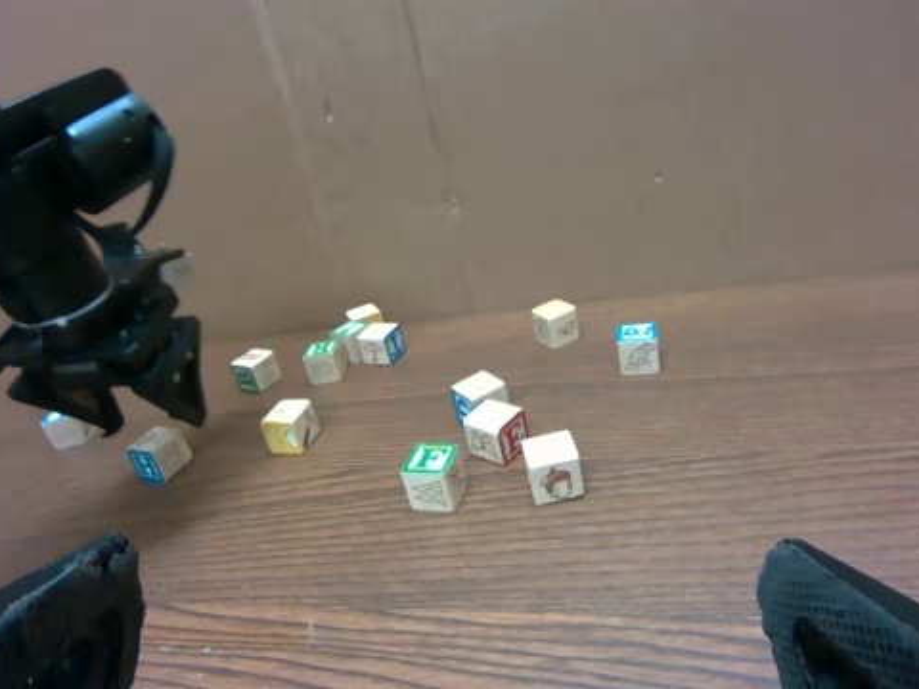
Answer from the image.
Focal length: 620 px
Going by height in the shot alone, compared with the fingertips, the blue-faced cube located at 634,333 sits higher.
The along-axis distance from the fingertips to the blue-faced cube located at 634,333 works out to 368mm.
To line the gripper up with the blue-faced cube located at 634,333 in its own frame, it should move 128mm to the right and 122mm down.
